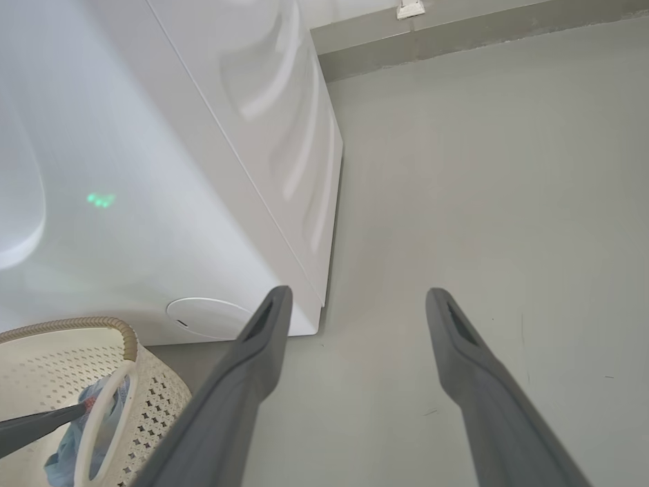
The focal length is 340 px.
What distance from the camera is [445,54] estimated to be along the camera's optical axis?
0.787 m

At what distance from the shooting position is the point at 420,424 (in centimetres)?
33.1

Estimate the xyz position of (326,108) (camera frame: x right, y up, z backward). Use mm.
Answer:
(4, 225, -570)

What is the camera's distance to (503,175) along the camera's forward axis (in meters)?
0.504

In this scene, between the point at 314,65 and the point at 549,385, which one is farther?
the point at 314,65

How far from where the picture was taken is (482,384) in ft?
0.228

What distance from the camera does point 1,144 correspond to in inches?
9.72

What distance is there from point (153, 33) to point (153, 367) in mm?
302

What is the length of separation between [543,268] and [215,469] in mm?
436

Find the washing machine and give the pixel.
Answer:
[148,165]

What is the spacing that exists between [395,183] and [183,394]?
1.405 feet

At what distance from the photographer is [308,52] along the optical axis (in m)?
0.501

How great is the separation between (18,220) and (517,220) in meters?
0.550

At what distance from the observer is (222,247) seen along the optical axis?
0.952 ft

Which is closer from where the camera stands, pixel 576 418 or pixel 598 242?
pixel 576 418

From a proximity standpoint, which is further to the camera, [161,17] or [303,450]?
[303,450]

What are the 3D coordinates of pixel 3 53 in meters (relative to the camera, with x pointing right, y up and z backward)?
(-0.169, 0.100, -0.179)

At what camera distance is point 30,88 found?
193 millimetres
